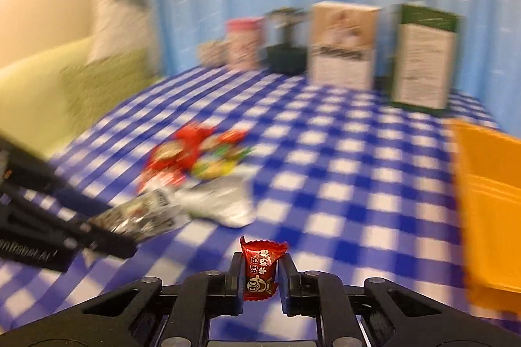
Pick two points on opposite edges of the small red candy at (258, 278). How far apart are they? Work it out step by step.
Physical size ≈ 2.9 cm
Endpoints: (255, 300), (264, 240)
Apparent size = √((264 − 255)² + (300 − 240)²) = 61 px
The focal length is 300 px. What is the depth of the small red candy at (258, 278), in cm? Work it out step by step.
Distance = focal length × physical size ÷ apparent size = 300 × 2.9 ÷ 61 = 14.3 cm
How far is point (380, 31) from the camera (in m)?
0.544
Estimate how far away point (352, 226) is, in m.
0.270
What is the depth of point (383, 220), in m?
0.274
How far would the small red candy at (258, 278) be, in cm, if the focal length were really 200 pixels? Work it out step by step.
Distance = focal length × physical size ÷ apparent size = 200 × 2.9 ÷ 61 = 9.5 cm
